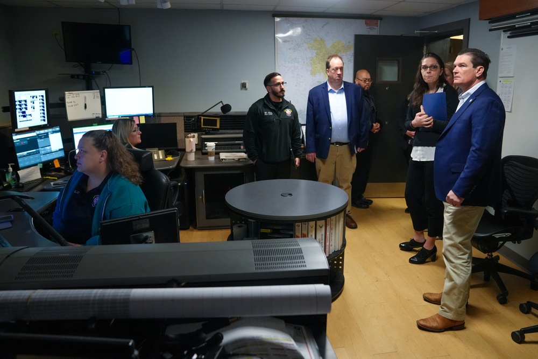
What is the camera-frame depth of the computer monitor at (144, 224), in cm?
134.6
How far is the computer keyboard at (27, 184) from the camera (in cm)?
303.2
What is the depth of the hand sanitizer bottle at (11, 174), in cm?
299.0
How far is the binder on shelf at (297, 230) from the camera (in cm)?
244.1
